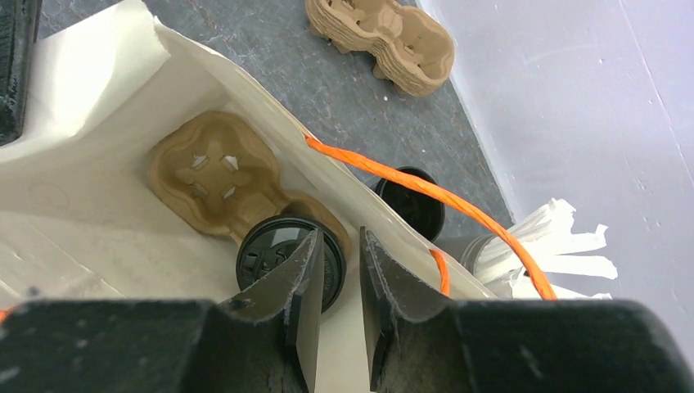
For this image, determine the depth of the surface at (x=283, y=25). approximately 18.4 inches
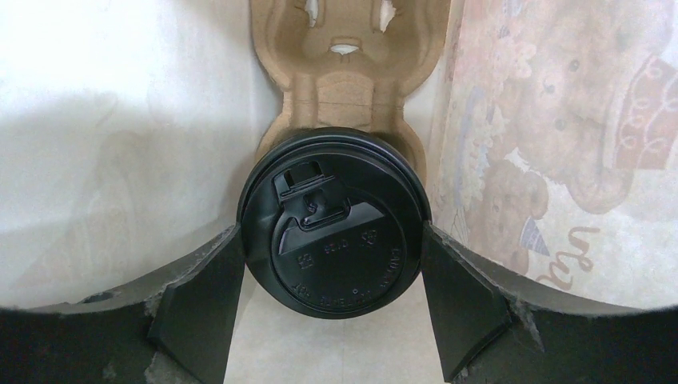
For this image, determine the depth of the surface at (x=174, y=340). approximately 3.2 inches
